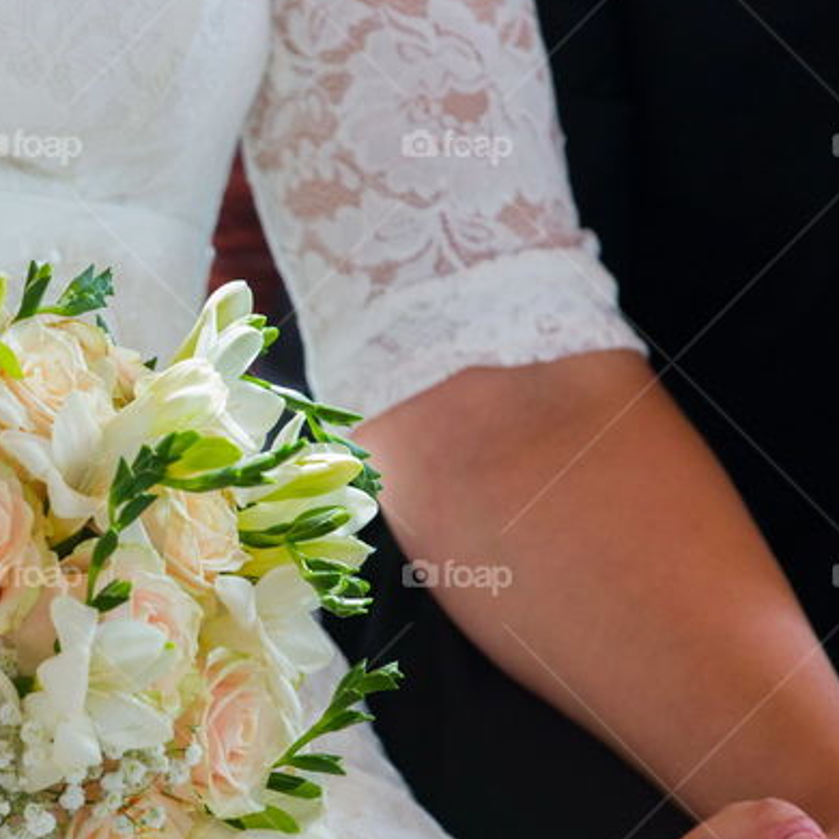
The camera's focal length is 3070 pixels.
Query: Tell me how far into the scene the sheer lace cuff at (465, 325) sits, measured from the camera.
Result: The camera is 1095 mm from the sheer lace cuff at (465, 325).
